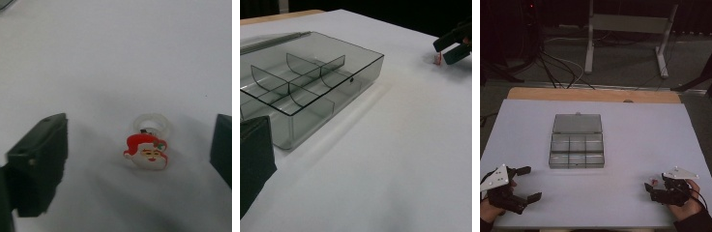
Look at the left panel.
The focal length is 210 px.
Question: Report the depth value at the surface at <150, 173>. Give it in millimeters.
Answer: 118 millimeters.

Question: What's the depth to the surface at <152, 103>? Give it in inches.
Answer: 5.5 inches.

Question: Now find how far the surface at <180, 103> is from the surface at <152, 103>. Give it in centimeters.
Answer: 1.8 centimeters.

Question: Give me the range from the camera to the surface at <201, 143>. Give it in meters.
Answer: 0.124 meters.

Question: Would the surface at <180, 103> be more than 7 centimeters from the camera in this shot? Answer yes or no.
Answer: Yes.

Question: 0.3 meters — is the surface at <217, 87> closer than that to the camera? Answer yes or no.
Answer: Yes.

